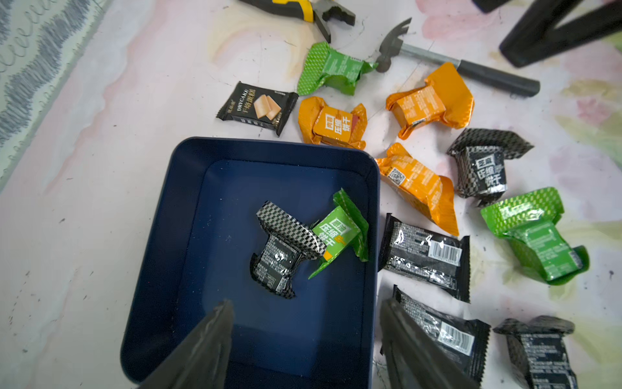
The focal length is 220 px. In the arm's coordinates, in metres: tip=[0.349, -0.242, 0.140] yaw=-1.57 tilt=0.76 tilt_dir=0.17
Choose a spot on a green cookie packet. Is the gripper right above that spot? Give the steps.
Green cookie packet: at (342, 229)
Where the gripper would land: (326, 281)
Gap right in the image ≈ 0.017 m
Gap up in the image ≈ 0.044 m
Image right, in the arm's axes = (cos(yaw), sin(yaw)) = (cos(-1.57), sin(-1.57)) = (0.001, -1.000)
Image up, in the arm's axes = (-sin(yaw), cos(yaw)) = (1.000, 0.001)
Move = gap right × image right + gap up × image up = 0.017 × (0.001, -1.000) + 0.044 × (1.000, 0.001) = (0.044, -0.017) m
Goal = tip + move = (0.349, -0.242) + (0.044, -0.017) = (0.393, -0.259) m
Length of the move = √(0.044² + (-0.017)²) = 0.047 m
Lined up (within 0.02 m)? 0.047 ≥ 0.02, so no
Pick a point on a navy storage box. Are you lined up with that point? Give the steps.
Navy storage box: at (303, 341)
Where the gripper would land: (326, 281)
Gap right in the image ≈ -0.023 m
Gap up in the image ≈ -0.049 m
Image right, in the arm's axes = (cos(yaw), sin(yaw)) = (cos(-1.57), sin(-1.57)) = (0.001, -1.000)
Image up, in the arm's axes = (-sin(yaw), cos(yaw)) = (1.000, 0.001)
Move = gap right × image right + gap up × image up = -0.023 × (0.001, -1.000) + (-0.049) × (1.000, 0.001) = (-0.049, 0.023) m
Goal = tip + move = (0.349, -0.242) + (-0.049, 0.023) = (0.300, -0.219) m
Length of the move = √((-0.049)² + 0.023²) = 0.054 m
Lined up (within 0.02 m)? 0.054 ≥ 0.02, so no
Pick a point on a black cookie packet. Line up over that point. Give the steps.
Black cookie packet: at (256, 106)
Where the gripper would land: (326, 281)
Gap right in the image ≈ -0.074 m
Gap up in the image ≈ 0.177 m
Image right, in the arm's axes = (cos(yaw), sin(yaw)) = (cos(-1.57), sin(-1.57)) = (0.001, -1.000)
Image up, in the arm's axes = (-sin(yaw), cos(yaw)) = (1.000, 0.001)
Move = gap right × image right + gap up × image up = -0.074 × (0.001, -1.000) + 0.177 × (1.000, 0.001) = (0.177, 0.074) m
Goal = tip + move = (0.349, -0.242) + (0.177, 0.074) = (0.526, -0.168) m
Length of the move = √(0.177² + 0.074²) = 0.192 m
Already lined up (within 0.02 m)? 0.192 ≥ 0.02, so no
